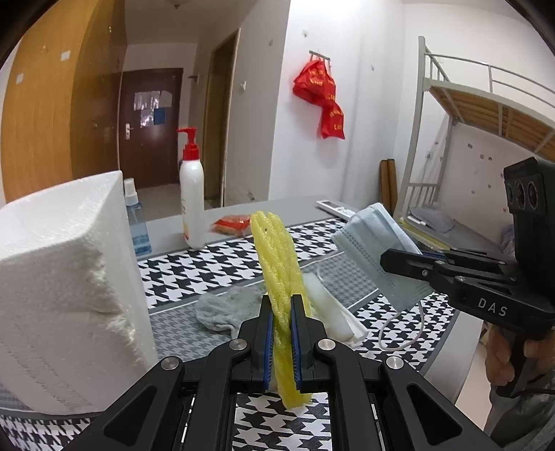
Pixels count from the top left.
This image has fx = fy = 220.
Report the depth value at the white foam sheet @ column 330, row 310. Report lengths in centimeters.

23.3cm

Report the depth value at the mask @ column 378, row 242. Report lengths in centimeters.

16.2cm

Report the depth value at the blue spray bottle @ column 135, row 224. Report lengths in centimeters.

31.1cm

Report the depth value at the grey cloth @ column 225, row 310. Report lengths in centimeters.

22.9cm

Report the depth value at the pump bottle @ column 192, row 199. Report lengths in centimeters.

32.4cm

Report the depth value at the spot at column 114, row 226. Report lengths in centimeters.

12.6cm

